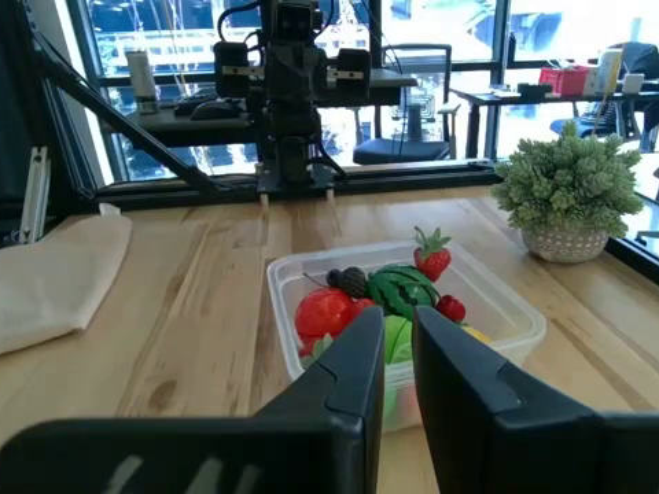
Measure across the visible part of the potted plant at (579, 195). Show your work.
Actual size ≈ 12.9 cm
Opposite edges: (541, 141), (607, 235)
Size in the image = √((607 - 541)² + (235 - 141)²) = 115 px
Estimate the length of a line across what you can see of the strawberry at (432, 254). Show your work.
Actual size ≈ 3.1 cm
Opposite edges: (415, 253), (449, 255)
Size in the image = √((449 - 415)² + (255 - 253)²) = 34 px
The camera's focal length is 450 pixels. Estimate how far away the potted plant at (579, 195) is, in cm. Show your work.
Distance from the camera = focal length × actual size / size in the image = 450 × 12.9 / 115 = 50.5 cm
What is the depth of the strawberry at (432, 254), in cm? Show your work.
Distance from the camera = focal length × actual size / size in the image = 450 × 3.1 / 34 = 41.0 cm
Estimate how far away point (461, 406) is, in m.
0.069
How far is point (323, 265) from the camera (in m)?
0.411
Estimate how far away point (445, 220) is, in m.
0.689
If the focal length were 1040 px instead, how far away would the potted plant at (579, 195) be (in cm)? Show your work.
Distance from the camera = focal length × actual size / size in the image = 1040 × 12.9 / 115 = 116.7 cm
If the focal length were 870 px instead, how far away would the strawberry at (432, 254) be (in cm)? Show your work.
Distance from the camera = focal length × actual size / size in the image = 870 × 3.1 / 34 = 79.3 cm
